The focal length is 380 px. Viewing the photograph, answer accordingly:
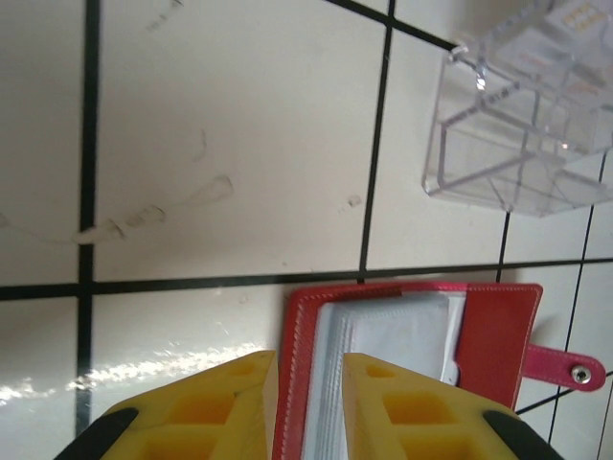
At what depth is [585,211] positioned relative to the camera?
9.96 inches

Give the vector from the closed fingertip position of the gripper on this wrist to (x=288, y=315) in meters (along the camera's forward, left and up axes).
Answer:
(0.045, 0.007, 0.004)

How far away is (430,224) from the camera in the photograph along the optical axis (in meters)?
0.174

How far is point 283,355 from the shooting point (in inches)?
5.53

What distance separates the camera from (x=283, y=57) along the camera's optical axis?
12.5 centimetres

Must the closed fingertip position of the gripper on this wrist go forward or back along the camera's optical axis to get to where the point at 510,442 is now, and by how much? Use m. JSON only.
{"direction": "back", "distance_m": 0.039}

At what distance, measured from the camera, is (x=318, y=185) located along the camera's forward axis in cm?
14.0

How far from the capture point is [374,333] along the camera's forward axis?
0.146 metres

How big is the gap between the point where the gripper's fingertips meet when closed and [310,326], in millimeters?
47

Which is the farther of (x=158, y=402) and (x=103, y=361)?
(x=103, y=361)

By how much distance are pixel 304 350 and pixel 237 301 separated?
32mm

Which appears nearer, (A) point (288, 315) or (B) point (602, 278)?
(A) point (288, 315)

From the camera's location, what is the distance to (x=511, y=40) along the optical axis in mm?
148

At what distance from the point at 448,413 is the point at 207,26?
0.116m

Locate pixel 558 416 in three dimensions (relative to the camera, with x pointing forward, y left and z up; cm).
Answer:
(28.0, -19.0, -13.7)

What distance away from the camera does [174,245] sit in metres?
0.116

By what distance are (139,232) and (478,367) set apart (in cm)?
18.0

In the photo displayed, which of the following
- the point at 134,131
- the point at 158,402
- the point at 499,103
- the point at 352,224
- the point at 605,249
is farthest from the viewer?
the point at 605,249

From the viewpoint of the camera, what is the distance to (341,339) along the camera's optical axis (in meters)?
0.142

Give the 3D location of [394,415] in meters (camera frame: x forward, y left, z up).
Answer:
(0.069, -0.016, -0.033)

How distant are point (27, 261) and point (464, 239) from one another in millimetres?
177

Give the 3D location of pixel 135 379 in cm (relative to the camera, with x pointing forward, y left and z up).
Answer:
(11.6, 5.2, -4.5)

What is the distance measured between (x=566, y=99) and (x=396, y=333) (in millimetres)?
152

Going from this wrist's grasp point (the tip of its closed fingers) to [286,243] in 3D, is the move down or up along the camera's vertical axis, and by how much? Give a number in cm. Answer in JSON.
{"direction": "up", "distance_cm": 3.0}

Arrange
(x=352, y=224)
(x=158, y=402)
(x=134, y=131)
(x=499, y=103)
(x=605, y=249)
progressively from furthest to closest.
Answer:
1. (x=605, y=249)
2. (x=499, y=103)
3. (x=352, y=224)
4. (x=134, y=131)
5. (x=158, y=402)

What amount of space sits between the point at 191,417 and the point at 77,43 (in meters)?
0.094
